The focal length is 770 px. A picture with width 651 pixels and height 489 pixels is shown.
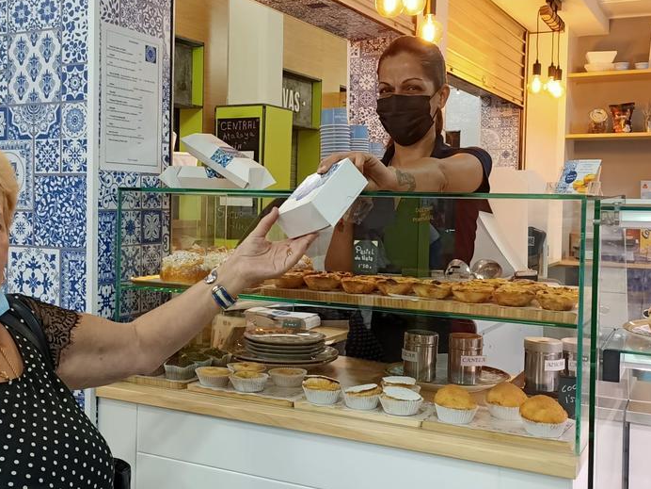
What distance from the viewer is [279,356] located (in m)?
2.31

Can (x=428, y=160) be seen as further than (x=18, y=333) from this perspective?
Yes

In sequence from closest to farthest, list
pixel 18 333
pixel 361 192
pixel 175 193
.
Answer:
pixel 18 333
pixel 361 192
pixel 175 193

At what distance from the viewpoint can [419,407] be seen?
200 cm

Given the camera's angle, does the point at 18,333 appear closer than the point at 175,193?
Yes

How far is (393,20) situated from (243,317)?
10.7 ft

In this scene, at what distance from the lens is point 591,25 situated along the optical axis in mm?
7471

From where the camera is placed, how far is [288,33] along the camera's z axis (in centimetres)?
839

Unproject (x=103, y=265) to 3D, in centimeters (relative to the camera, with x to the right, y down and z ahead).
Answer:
(-70, 7, 239)

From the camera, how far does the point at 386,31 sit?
16.8 ft

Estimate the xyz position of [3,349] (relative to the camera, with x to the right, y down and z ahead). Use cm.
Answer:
(-66, 22, 155)

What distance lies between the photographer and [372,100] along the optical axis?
5243mm

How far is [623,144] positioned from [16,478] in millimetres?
7295

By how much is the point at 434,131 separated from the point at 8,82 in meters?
1.42

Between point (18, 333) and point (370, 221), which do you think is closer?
point (18, 333)

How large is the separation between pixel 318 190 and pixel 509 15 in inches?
235

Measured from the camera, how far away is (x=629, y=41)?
769 cm

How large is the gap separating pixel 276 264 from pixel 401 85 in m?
0.85

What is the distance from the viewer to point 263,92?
7357mm

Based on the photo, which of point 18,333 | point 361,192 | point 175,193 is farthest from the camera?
point 175,193

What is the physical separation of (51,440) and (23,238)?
122 cm

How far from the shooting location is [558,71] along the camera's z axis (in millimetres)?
7052

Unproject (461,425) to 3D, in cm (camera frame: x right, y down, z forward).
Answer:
(32, 43, 190)
